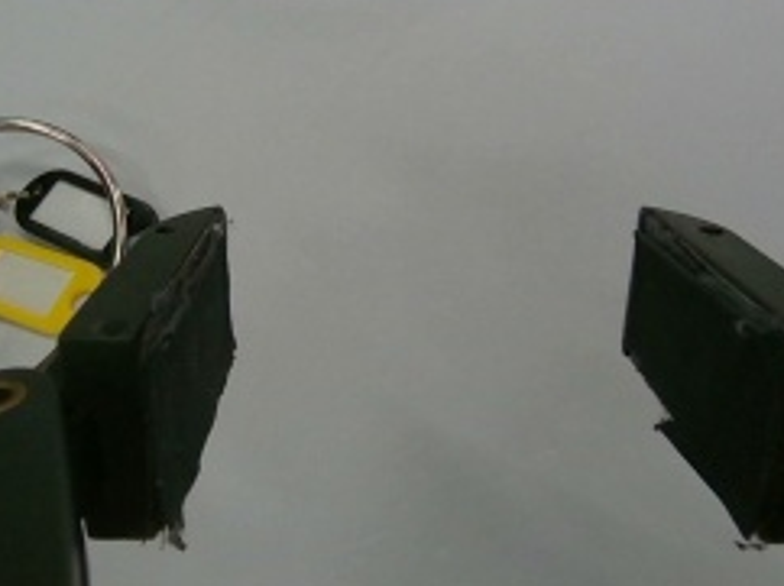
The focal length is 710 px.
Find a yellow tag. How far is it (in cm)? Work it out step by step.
Location: (24, 283)
Endpoints: (13, 320), (38, 246)
Size in pixels = sqrt((38 - 13)^2 + (320 - 246)^2) = 78 px
Actual size ≈ 2.2 cm
Depth = focal length * actual size / size in pixels = 710 * 2.2 / 78 = 20.0 cm
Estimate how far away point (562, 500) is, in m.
0.14
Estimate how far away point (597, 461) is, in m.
0.15
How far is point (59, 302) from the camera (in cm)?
18.7
